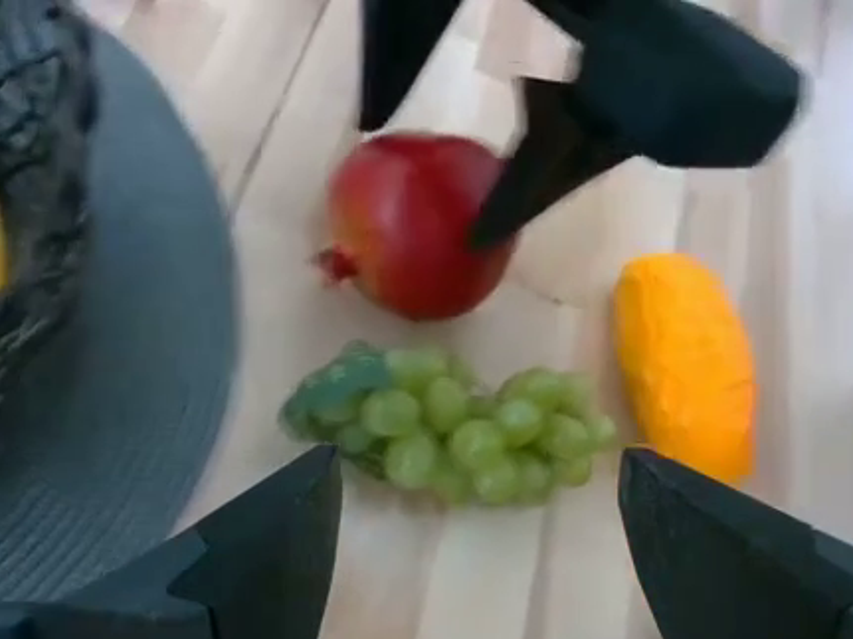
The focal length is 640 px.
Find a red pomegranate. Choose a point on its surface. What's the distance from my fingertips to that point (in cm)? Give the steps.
Where the fingertips would meet: pixel (484, 475), depth ≈ 11.0 cm
Red pomegranate: pixel (416, 222), depth ≈ 24.1 cm
Ahead = object depth - fingertip depth = 24.1 - 11.0 = 13.1 cm
Right of the fingertips ≈ -1.3 cm
Down from the fingertips ≈ -7.2 cm
Straight-line distance = √(ahead² + right² + down²) = √(13.1² + (-1.3)² + (-7.2)²) = 15.0 cm
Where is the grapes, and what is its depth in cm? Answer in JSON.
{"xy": [450, 420], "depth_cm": 23.7}
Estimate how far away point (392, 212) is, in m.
0.242
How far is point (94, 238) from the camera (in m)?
0.277
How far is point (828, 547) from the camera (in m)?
0.070
